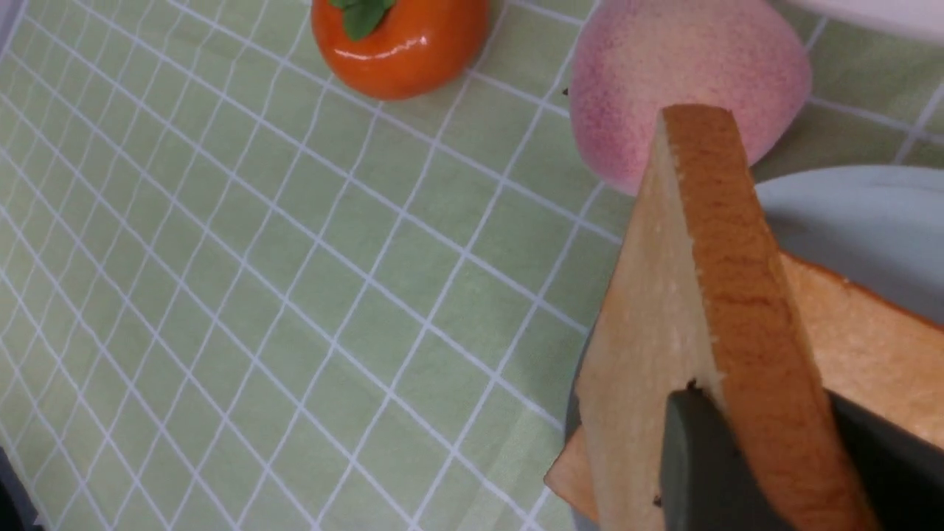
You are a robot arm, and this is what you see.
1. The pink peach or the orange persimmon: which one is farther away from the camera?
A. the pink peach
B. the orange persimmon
B. the orange persimmon
